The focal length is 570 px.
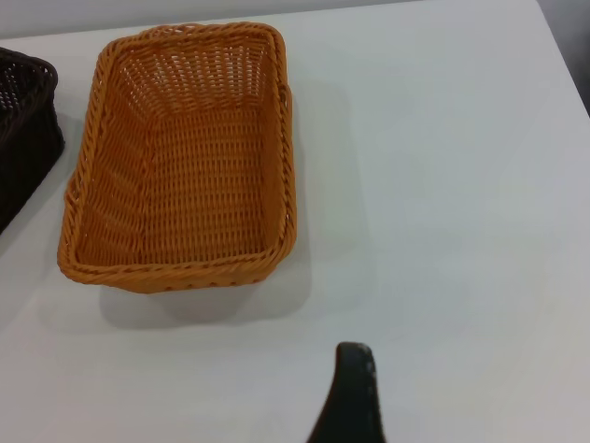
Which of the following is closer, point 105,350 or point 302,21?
point 105,350

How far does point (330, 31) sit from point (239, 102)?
162 mm

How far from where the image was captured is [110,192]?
539 mm

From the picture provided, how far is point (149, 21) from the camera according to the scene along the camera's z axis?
766mm

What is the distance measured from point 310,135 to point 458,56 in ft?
0.67

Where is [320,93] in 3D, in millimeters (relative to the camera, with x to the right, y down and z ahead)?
(29, -146, 652)

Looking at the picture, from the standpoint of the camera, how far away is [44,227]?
579 mm

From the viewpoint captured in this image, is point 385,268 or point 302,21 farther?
point 302,21

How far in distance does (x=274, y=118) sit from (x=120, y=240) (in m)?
0.18

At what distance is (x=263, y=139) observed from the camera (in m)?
0.61

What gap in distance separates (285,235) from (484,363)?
19.3 centimetres

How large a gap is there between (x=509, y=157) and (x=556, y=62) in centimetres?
15.5

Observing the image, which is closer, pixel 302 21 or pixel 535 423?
pixel 535 423

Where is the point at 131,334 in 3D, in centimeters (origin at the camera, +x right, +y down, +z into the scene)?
(-14.6, 10.0, 50.5)

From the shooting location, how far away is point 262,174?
58.4 centimetres

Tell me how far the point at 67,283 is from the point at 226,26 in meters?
0.30

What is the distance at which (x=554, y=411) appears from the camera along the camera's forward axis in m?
0.44

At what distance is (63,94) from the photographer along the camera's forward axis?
68.8cm

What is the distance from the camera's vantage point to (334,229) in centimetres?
54.9

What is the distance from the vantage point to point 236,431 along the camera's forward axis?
450mm

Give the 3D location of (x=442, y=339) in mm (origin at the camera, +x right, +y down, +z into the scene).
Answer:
(124, 99, 478)
